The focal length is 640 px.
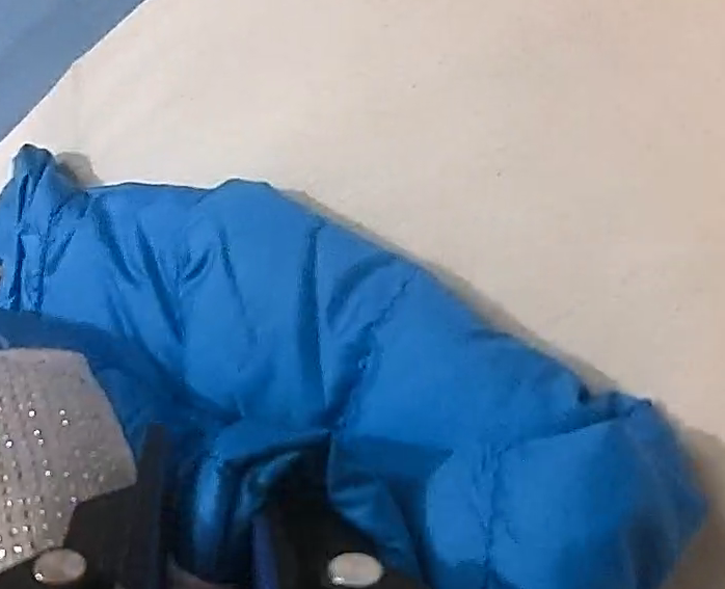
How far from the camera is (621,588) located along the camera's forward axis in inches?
3.44

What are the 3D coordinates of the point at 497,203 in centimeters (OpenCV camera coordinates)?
(2.8, -1.8, 12.8)

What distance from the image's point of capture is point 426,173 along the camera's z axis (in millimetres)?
138

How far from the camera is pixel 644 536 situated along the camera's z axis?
0.295 ft

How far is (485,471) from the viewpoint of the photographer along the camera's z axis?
10.5 cm

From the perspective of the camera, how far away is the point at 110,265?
0.17 meters

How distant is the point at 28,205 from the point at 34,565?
0.619ft

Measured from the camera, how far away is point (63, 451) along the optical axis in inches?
4.39

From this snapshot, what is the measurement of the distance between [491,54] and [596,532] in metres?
0.10

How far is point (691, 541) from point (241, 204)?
4.92 inches

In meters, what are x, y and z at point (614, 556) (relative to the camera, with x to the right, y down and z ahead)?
(0.041, 0.039, 0.088)

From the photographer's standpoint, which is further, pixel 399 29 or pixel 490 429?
pixel 399 29

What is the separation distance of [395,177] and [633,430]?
2.99 inches

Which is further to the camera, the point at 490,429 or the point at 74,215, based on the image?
the point at 74,215

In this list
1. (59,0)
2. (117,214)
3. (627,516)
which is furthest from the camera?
(59,0)

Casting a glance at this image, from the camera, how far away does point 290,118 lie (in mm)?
162

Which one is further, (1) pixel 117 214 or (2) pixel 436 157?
(1) pixel 117 214

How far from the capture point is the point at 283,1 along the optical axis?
0.17 m

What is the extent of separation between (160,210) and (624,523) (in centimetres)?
14.2

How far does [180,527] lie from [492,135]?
97 mm

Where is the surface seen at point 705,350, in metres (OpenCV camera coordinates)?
(0.062, 0.009, 0.102)

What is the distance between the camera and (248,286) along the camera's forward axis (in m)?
0.14

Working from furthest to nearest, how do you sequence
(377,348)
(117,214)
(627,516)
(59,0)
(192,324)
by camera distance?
(59,0) → (117,214) → (192,324) → (377,348) → (627,516)
